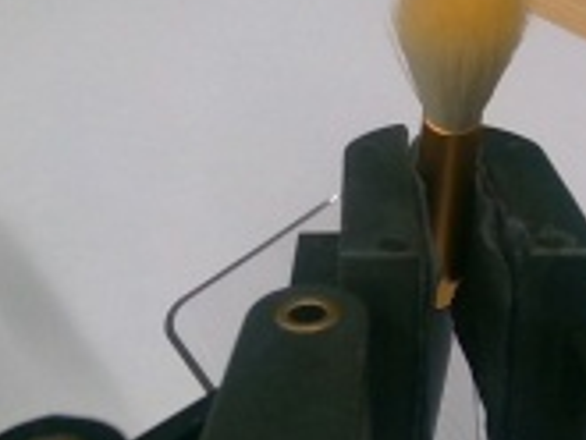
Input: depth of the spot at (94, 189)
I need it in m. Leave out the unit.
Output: 0.376
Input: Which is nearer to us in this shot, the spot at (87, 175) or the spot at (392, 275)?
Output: spot at (392, 275)
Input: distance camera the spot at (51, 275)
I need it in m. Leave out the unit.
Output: 0.346
